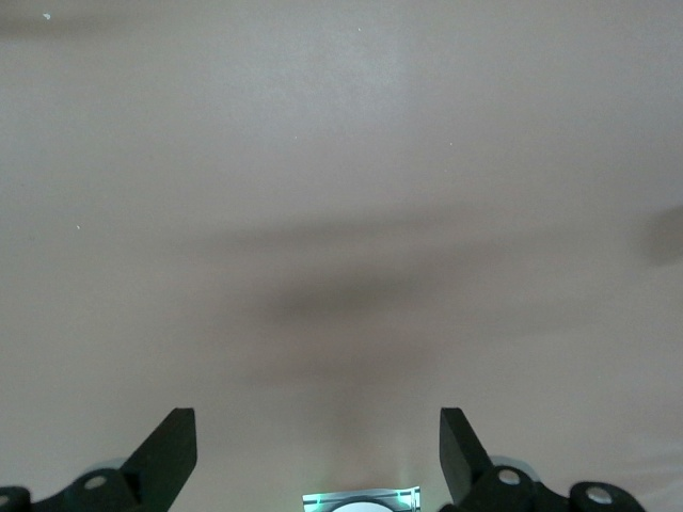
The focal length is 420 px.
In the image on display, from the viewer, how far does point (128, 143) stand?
0.51m

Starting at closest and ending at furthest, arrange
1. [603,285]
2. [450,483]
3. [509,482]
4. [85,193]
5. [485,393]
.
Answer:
[509,482]
[450,483]
[85,193]
[603,285]
[485,393]

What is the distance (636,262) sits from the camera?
0.58 m

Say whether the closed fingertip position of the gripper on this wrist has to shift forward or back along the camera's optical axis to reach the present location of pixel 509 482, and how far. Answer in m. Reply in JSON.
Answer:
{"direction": "back", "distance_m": 0.064}

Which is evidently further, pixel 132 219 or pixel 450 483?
pixel 132 219

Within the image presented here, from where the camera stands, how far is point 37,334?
0.58m

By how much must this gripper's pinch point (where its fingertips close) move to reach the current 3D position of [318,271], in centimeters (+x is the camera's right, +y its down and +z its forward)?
(-2.6, -4.7, 40.3)

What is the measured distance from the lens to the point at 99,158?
0.51m

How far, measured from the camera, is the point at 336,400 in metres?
0.63

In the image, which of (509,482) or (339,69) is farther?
(339,69)

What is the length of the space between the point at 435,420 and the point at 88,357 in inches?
20.91

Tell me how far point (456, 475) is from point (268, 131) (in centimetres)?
46.3

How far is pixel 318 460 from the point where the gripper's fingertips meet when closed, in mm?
565

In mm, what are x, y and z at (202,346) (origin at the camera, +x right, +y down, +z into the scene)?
(-206, 124, 597)

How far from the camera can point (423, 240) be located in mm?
558

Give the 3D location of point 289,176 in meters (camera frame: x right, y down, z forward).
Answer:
(-0.070, -0.107, 0.528)

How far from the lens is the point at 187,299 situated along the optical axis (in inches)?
22.63

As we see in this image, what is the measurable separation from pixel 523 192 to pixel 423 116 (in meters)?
0.17

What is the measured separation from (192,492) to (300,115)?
2.026 ft

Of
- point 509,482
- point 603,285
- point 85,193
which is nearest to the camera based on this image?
point 509,482

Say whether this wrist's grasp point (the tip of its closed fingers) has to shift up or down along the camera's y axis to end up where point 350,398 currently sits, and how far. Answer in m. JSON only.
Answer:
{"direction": "down", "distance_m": 0.148}

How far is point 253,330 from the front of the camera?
59.2 cm

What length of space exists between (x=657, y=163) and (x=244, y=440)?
70.8 centimetres

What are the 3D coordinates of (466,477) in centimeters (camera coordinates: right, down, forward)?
(3.4, 6.1, 11.5)

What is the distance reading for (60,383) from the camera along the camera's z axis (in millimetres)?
609

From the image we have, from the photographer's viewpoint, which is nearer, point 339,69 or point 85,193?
point 339,69

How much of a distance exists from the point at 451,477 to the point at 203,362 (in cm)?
53.9
